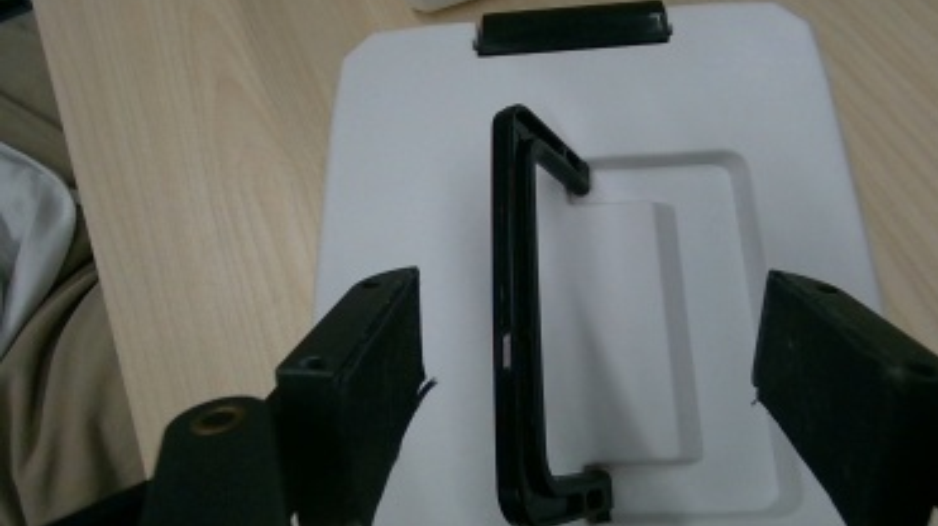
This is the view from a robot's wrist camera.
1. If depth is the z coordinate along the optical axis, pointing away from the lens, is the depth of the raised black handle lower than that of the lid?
Yes
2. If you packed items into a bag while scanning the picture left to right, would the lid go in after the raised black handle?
Yes
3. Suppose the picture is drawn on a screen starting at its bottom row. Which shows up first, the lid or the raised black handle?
The raised black handle
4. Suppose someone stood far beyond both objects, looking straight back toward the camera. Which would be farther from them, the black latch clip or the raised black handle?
The raised black handle
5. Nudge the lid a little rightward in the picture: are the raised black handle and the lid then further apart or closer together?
Further apart
